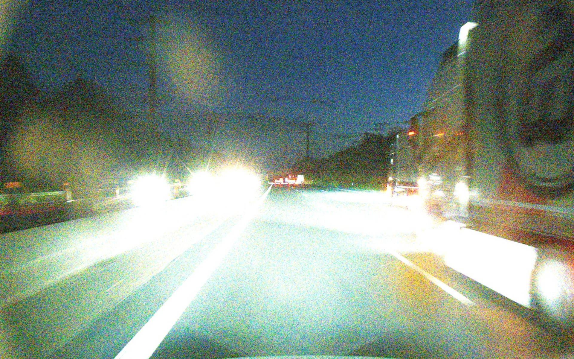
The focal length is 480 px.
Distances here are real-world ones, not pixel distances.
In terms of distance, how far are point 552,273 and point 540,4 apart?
276 cm

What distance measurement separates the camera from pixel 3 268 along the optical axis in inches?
235

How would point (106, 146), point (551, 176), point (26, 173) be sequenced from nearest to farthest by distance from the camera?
point (551, 176) → point (26, 173) → point (106, 146)

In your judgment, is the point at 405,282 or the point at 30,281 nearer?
the point at 30,281

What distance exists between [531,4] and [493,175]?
2.10 meters

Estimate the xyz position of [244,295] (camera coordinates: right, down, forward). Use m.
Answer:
(-0.61, 1.47, 6.27)

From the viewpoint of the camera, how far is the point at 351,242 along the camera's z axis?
11.6 meters

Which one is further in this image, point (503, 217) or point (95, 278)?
point (95, 278)

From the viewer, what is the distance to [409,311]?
557 cm

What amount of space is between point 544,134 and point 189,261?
6.04 meters

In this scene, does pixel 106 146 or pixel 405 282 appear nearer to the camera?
pixel 405 282

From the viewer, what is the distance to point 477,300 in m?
6.18

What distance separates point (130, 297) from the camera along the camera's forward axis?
20.0 feet

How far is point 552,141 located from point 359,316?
269 cm

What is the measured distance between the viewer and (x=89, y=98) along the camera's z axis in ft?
236

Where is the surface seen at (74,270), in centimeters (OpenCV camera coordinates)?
(-342, 141, 762)

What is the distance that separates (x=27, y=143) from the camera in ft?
168

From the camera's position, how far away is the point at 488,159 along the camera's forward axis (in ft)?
21.6

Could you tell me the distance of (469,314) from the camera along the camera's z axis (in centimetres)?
554

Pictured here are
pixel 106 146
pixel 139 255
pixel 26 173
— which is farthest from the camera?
pixel 106 146

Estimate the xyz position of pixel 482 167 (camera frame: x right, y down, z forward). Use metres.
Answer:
(2.67, -0.13, 6.78)

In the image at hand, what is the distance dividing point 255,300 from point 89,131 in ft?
226

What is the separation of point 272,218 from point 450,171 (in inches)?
438
